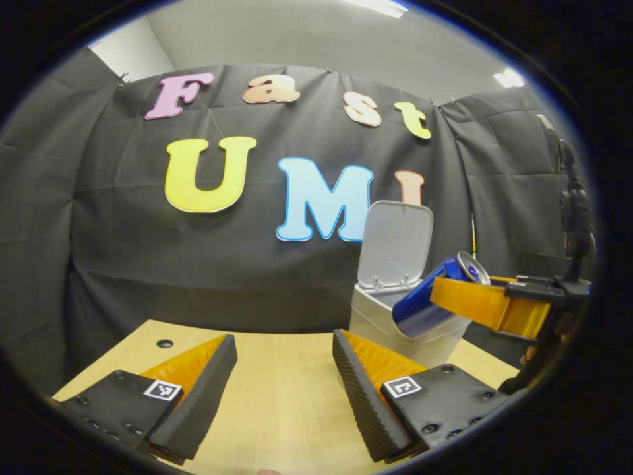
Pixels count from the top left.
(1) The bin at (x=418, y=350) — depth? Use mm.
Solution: 278 mm
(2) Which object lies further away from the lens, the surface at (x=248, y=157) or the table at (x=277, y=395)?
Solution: the surface at (x=248, y=157)
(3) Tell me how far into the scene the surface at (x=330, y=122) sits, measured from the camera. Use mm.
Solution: 844 mm
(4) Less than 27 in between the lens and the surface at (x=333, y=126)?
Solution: no
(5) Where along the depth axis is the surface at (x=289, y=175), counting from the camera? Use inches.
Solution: 30.0 in
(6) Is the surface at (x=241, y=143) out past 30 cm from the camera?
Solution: yes
